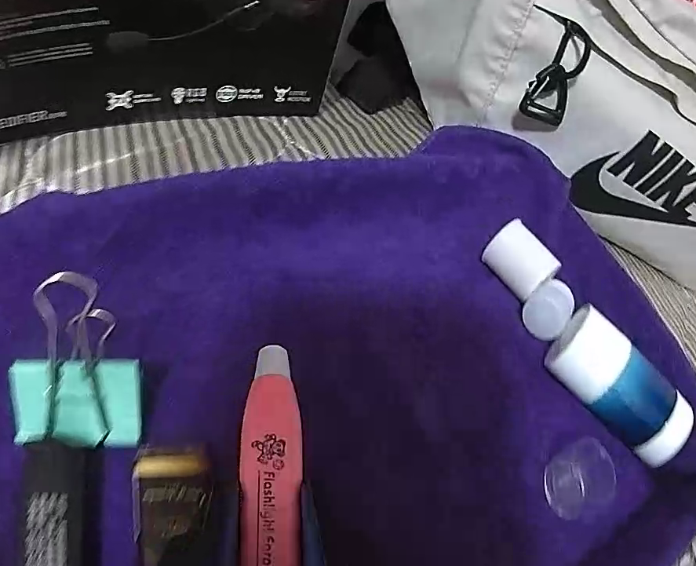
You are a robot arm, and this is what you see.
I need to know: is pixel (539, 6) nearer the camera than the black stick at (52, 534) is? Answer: no
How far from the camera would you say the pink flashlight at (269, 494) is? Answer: 11.0 cm
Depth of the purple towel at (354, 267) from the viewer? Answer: 21.5 cm
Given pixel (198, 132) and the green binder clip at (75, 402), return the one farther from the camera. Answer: pixel (198, 132)
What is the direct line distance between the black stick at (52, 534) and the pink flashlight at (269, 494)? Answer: 6.4 cm
